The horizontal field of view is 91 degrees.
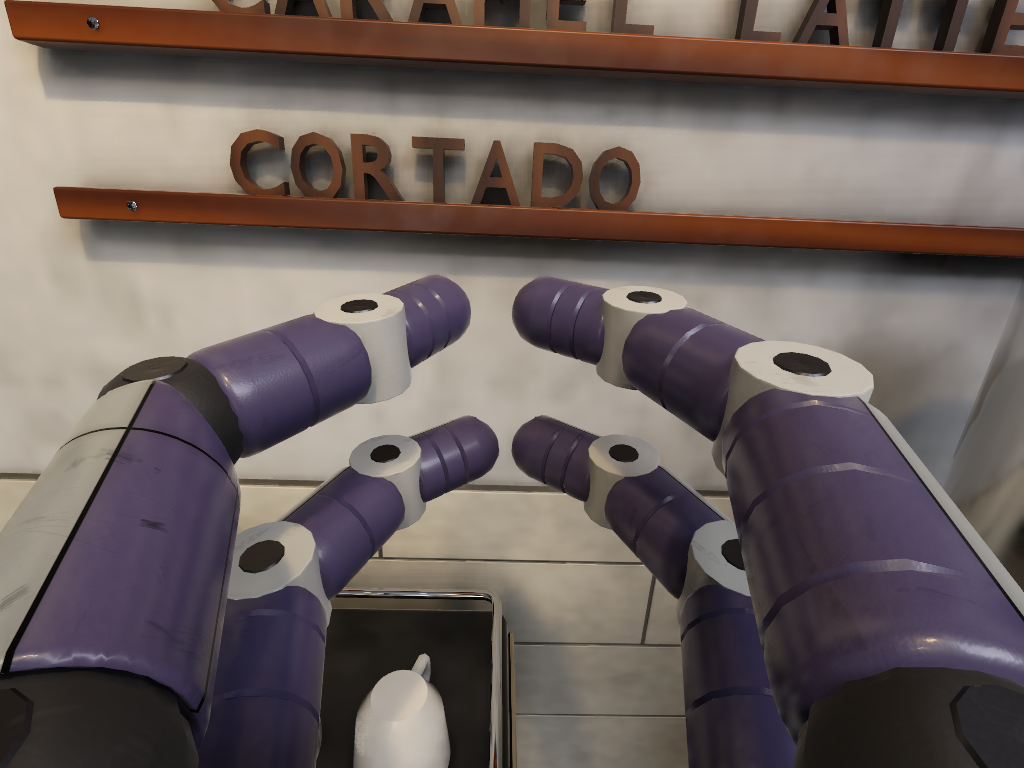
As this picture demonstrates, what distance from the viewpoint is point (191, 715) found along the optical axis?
62 mm

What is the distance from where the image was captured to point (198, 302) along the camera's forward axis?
38.3 centimetres

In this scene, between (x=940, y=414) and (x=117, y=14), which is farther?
(x=940, y=414)

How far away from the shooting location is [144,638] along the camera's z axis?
0.06 m

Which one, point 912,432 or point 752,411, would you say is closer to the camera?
point 752,411

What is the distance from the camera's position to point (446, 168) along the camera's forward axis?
1.159 ft

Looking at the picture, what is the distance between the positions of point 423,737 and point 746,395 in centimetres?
29.8

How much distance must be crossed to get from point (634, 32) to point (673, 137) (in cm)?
6.9

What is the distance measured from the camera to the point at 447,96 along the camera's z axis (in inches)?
13.29

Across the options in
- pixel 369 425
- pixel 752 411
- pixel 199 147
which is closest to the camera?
pixel 752 411

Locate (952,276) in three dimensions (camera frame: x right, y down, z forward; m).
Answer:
(0.335, -0.082, 0.387)

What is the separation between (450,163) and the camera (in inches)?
13.86

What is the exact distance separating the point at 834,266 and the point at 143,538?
17.43 inches

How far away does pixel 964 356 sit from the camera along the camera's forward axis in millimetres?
411

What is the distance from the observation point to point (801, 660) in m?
0.06

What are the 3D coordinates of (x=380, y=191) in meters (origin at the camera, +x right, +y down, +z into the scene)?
(-0.093, -0.135, 0.358)

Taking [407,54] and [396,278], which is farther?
[396,278]

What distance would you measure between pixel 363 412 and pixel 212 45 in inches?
10.21

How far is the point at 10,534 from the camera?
6.8 centimetres

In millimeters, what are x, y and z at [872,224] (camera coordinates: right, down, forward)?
(248, -110, 349)

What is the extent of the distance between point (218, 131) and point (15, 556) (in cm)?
36.5

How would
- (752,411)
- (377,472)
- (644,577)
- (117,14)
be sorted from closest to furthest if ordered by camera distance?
1. (752,411)
2. (377,472)
3. (117,14)
4. (644,577)

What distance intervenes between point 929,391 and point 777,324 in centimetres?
14.9
